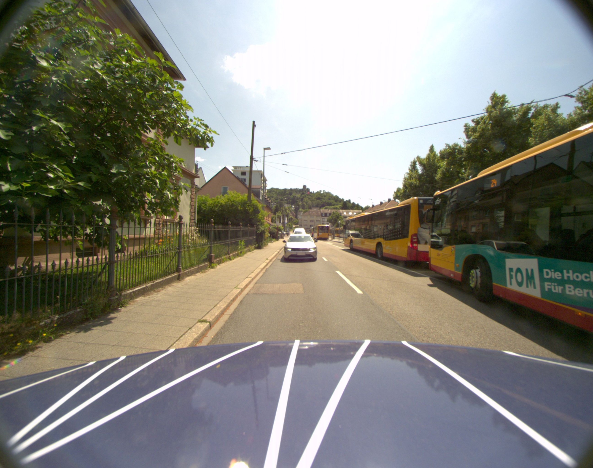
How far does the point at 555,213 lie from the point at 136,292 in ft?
32.9

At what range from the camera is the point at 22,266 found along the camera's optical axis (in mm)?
4777

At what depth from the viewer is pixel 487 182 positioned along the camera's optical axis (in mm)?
4328

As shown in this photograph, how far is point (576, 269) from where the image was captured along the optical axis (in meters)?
2.65

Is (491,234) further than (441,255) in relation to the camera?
No

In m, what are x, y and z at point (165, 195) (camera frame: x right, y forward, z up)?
(-2.39, 3.76, 0.74)

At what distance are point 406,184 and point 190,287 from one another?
32417 millimetres

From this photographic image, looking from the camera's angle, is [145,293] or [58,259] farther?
[58,259]

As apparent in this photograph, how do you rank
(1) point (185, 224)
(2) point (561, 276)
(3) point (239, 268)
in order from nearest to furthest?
1. (2) point (561, 276)
2. (3) point (239, 268)
3. (1) point (185, 224)

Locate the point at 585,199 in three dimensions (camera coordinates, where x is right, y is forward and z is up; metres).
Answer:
(5.72, 4.13, 0.74)

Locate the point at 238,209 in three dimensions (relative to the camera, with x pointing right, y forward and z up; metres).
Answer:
(-4.32, 15.25, 1.94)

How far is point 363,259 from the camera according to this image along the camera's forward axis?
10891 millimetres

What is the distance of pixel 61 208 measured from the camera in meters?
2.61

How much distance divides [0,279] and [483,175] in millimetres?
10469

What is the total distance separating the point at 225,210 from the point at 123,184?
1291 cm

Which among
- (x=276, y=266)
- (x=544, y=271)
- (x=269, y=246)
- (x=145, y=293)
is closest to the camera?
(x=544, y=271)

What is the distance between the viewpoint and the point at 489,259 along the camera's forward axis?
4.18m

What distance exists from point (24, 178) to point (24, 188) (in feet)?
0.38

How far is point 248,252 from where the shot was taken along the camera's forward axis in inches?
515

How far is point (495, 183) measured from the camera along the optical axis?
4173 mm

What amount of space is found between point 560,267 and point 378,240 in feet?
29.9

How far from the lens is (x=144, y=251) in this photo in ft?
26.6

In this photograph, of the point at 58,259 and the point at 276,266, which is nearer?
the point at 58,259
